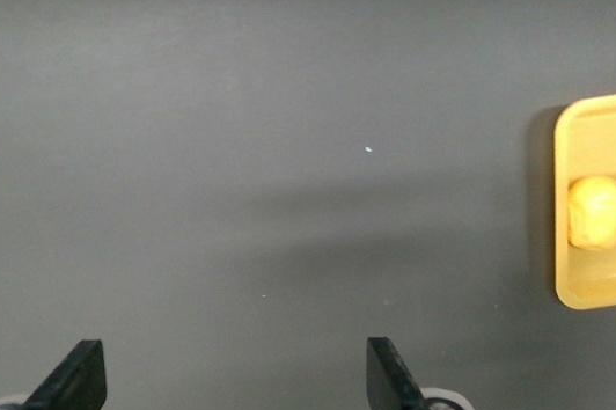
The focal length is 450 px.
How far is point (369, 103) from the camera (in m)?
0.536
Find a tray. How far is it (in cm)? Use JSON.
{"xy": [586, 129], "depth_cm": 54.7}
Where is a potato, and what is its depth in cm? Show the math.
Position in the image: (596, 212)
Endpoints: (598, 176), (598, 249)
Size in the image = 249 - 176 = 73 px
Actual size ~ 8.7 cm
Distance = focal length * actual size / size in the image = 450 * 8.7 / 73 = 53.6 cm
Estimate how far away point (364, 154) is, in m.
0.548
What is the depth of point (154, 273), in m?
0.570
